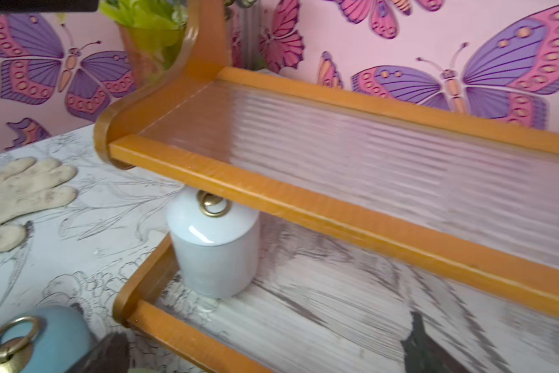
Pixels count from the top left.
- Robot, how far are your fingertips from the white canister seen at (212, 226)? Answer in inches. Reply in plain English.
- The white canister seen at (212, 226) sits 4.8 inches from the gripper's fingertips.
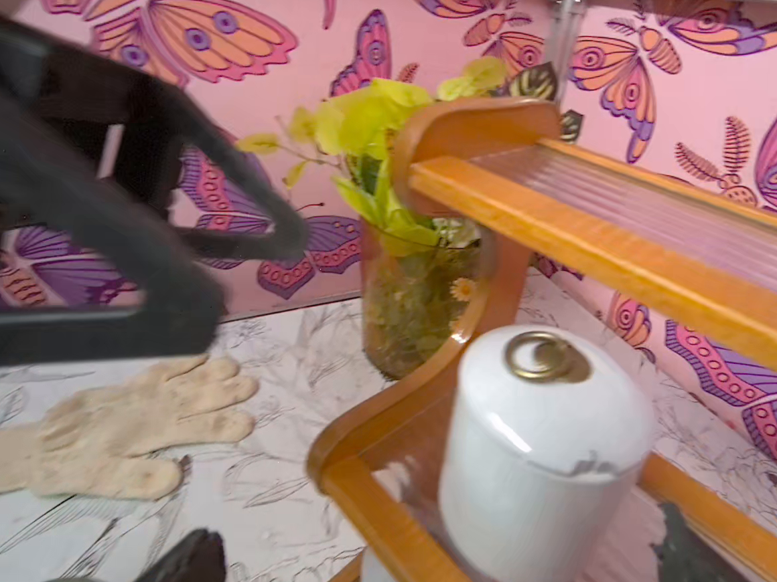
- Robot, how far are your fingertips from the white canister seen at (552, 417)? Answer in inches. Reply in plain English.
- The white canister seen at (552, 417) sits 2.7 inches from the gripper's fingertips.
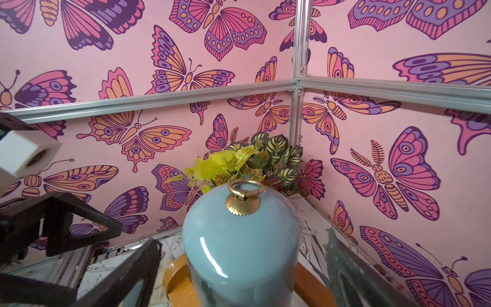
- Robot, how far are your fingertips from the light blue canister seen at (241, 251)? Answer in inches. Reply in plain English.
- The light blue canister seen at (241, 251) sits 0.3 inches from the gripper's fingertips.
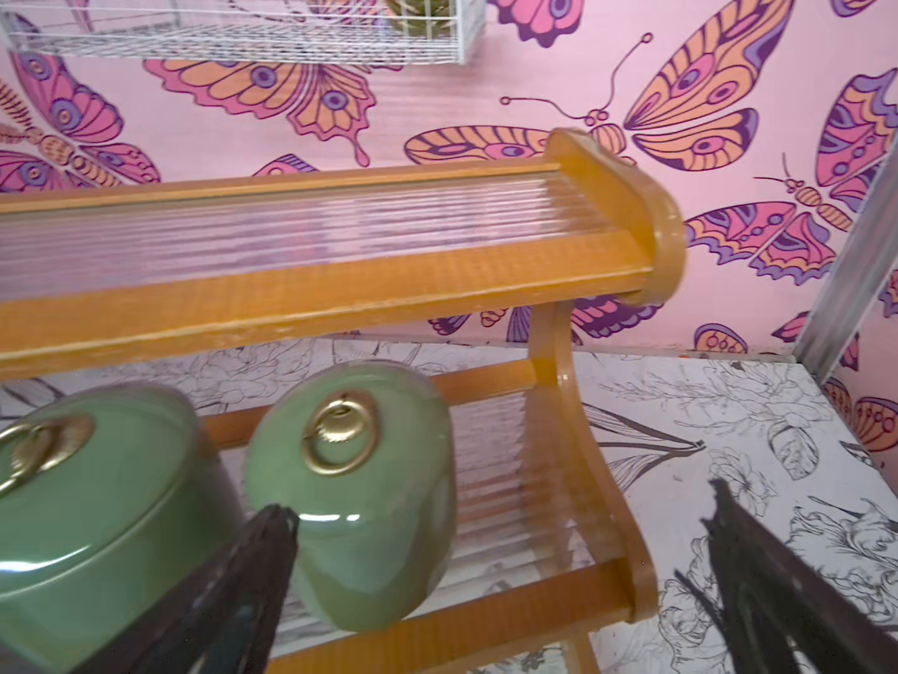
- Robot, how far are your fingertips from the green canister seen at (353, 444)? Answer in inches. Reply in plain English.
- The green canister seen at (353, 444) sits 2.7 inches from the gripper's fingertips.
